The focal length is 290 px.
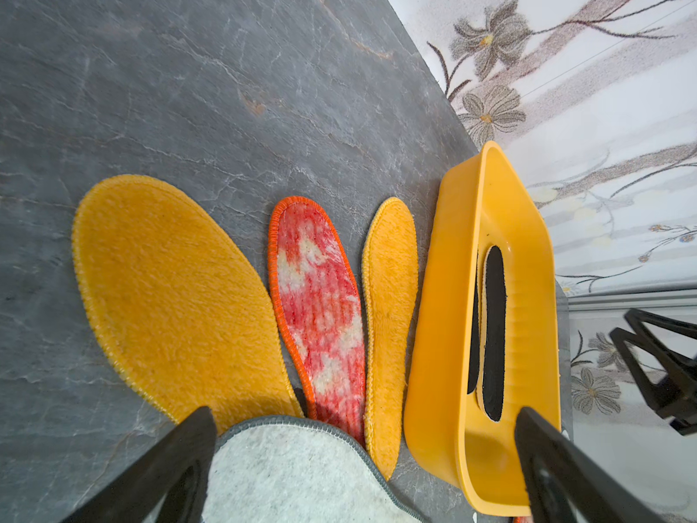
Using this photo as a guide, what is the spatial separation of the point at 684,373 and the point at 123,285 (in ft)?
1.360

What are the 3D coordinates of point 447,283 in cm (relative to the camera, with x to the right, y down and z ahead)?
(9.5, 1.9, 27.2)

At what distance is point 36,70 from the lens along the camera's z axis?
144mm

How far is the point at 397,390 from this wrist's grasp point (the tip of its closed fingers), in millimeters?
173

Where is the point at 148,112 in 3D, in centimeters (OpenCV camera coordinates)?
(-11.2, -7.8, 17.1)

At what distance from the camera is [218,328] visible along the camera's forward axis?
0.563ft

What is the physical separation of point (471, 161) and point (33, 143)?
1.106 ft

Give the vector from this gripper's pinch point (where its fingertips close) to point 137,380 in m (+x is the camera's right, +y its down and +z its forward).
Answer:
(-0.108, 0.004, 0.052)

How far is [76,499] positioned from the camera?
5.24 inches

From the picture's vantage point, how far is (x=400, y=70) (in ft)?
1.157

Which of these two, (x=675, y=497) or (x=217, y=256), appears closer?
(x=217, y=256)

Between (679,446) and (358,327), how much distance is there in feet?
2.559

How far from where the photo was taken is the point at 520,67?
0.398 m

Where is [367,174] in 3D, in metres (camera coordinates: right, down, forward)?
(0.020, -0.080, 0.284)

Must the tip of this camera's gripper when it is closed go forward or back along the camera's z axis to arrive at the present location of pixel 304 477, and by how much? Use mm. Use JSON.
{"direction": "forward", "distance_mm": 82}

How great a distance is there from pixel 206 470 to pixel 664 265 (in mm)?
904

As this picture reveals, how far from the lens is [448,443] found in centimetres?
21.1

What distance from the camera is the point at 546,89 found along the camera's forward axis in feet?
1.344

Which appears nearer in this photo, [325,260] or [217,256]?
[217,256]

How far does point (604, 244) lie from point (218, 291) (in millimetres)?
771

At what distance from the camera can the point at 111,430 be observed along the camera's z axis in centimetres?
14.2

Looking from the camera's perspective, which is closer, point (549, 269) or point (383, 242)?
point (383, 242)

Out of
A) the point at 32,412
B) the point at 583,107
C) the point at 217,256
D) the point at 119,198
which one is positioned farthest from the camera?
the point at 583,107

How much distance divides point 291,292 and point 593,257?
75.4cm

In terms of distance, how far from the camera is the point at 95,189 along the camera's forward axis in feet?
0.486

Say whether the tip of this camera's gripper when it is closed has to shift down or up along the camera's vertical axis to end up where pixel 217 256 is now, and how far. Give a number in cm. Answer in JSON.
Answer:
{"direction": "up", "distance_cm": 5.2}

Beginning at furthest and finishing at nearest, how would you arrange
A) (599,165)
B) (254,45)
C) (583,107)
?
(599,165) → (583,107) → (254,45)
